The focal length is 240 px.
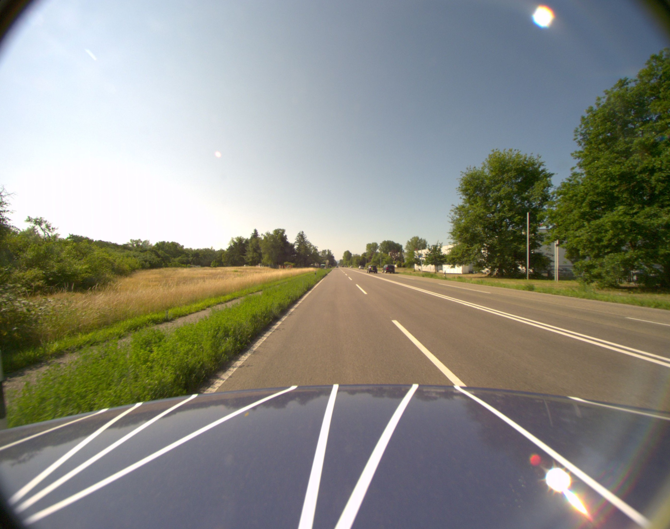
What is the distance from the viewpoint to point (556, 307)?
28.9 feet

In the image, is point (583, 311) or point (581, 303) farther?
point (581, 303)

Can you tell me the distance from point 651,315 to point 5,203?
30.7 meters

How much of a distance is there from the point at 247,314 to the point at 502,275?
107ft

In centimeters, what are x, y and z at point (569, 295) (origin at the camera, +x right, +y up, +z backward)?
(1138, -138, -1146)

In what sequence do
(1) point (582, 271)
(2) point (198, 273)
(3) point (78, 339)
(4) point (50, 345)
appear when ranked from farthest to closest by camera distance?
1. (2) point (198, 273)
2. (1) point (582, 271)
3. (3) point (78, 339)
4. (4) point (50, 345)

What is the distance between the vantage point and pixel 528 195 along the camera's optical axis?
25528 millimetres

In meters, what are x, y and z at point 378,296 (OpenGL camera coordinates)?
(2.17, -1.48, -11.99)

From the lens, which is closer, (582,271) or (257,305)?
(257,305)

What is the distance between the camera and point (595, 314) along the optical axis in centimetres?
759

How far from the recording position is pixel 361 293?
13.0 metres

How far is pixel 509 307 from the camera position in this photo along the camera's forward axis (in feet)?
28.3

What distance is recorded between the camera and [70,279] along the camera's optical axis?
1740 cm

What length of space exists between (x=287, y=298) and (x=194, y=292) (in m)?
4.41

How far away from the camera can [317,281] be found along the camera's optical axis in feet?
72.5

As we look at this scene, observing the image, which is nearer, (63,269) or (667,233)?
(667,233)

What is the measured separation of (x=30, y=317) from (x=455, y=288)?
57.6 ft

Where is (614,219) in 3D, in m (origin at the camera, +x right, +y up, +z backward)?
(15.81, 2.69, -13.40)

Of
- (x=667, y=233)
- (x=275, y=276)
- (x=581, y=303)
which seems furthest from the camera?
(x=275, y=276)

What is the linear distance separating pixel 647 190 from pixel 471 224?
14.2 m

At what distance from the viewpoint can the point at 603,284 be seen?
1456 cm

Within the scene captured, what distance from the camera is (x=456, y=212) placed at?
3168 cm

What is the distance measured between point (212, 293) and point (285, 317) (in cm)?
635
